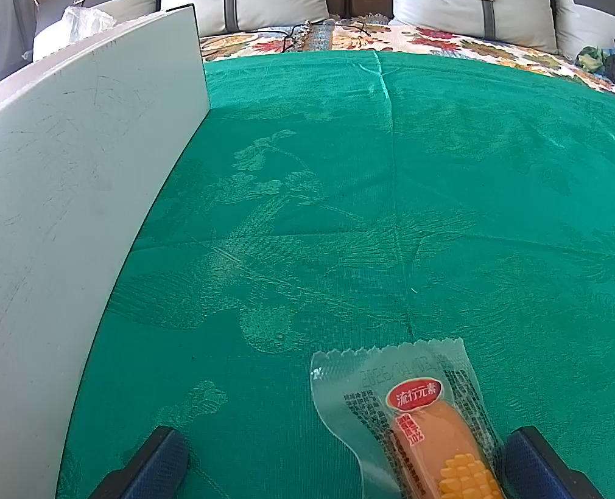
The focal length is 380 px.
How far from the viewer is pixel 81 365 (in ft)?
0.408

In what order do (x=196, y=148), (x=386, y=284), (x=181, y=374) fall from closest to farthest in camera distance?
(x=181, y=374)
(x=386, y=284)
(x=196, y=148)

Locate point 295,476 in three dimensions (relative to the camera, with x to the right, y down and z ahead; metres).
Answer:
(-0.005, 0.065, 0.094)

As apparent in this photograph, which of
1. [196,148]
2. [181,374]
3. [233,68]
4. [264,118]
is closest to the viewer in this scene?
[181,374]

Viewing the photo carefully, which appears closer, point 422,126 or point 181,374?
point 181,374

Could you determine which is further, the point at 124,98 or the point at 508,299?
the point at 124,98

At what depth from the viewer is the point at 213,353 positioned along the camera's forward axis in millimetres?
128

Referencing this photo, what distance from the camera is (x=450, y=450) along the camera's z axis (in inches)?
3.21

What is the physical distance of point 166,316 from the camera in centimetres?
14.3

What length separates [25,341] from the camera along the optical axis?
0.095m

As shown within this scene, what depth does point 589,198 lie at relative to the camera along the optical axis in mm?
188

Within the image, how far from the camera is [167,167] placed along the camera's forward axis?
0.222 m

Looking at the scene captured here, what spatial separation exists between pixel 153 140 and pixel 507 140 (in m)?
0.235

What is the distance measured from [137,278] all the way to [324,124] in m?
0.166

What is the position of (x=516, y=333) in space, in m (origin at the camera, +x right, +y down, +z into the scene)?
(0.079, 0.029, 0.123)

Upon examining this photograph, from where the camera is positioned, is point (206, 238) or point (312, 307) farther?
point (206, 238)

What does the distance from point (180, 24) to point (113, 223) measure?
0.160m

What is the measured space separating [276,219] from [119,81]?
10.9cm

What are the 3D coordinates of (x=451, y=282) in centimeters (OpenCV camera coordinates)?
(5.8, 1.2, 14.3)

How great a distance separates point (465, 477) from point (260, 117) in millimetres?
269

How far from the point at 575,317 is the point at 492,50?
3.185 feet

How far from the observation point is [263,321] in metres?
0.137

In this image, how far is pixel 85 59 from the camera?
12.6 cm
